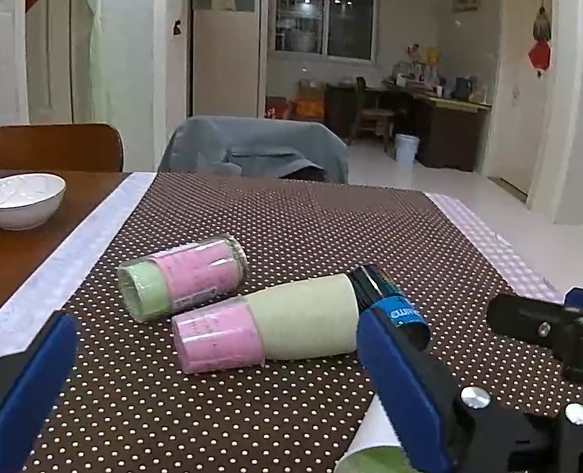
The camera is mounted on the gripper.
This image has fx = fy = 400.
| the spot at <61, 40> camera range | 1.86 m |
| foreground pick, the spot at <177, 114> vs the spot at <439, 183> | The spot at <177, 114> |
| nearer to lens (the spot at <399, 405> / the spot at <410, 21>) | The spot at <399, 405> |
| deeper object, the spot at <394, 382> vs the spot at <292, 405> | The spot at <292, 405> |
| range the spot at <61, 40> to the spot at <410, 21> | 4.37 m |
